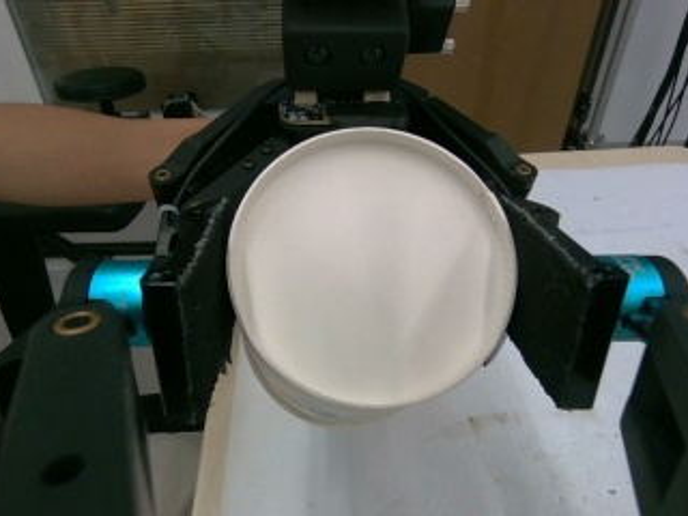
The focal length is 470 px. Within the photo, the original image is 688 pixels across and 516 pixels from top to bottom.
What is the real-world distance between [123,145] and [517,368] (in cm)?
31.3

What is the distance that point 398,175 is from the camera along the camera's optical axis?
0.316 feet

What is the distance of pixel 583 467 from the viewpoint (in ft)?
0.821

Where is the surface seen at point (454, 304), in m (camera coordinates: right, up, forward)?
(0.021, -0.009, 0.092)

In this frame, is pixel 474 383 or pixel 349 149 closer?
pixel 349 149

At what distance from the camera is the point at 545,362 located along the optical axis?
0.270ft

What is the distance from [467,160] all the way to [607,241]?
12.55 inches

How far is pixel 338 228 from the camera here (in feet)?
0.307

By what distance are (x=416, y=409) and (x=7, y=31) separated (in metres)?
2.819

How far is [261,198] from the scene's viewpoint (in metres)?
0.094

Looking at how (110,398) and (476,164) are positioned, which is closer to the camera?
(110,398)

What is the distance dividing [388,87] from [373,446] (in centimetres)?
18.9

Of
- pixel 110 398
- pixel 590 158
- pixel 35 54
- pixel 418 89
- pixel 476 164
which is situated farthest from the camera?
pixel 35 54

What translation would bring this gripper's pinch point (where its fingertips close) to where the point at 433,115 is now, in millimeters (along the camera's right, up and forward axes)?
(30, 61, 68)

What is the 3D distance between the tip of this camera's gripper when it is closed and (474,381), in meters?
0.212

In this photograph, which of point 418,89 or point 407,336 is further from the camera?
point 418,89

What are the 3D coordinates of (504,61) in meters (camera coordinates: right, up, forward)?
(0.592, 0.730, 1.748)

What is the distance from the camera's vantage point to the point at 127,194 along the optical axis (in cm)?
35.4

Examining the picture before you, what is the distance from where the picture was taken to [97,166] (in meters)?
0.337

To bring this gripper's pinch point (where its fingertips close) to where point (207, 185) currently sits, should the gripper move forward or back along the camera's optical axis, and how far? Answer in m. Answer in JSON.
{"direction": "forward", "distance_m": 0.045}

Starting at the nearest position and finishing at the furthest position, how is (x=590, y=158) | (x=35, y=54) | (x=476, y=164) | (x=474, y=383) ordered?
(x=476, y=164) → (x=474, y=383) → (x=590, y=158) → (x=35, y=54)

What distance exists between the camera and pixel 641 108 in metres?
1.826

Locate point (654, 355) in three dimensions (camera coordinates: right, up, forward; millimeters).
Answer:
(46, -14, 70)

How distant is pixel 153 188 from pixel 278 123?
0.178 feet

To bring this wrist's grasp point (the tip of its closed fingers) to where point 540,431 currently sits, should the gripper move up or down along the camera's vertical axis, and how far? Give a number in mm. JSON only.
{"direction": "down", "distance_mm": 92}

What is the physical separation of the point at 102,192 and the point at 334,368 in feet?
1.090

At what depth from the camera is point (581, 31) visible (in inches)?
67.92
